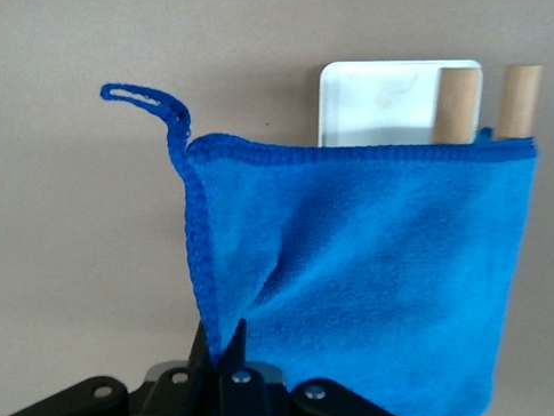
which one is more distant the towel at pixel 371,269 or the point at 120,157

point at 120,157

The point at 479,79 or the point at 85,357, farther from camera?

point at 85,357

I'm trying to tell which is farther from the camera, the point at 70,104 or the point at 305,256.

point at 70,104

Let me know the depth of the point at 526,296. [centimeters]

36.0

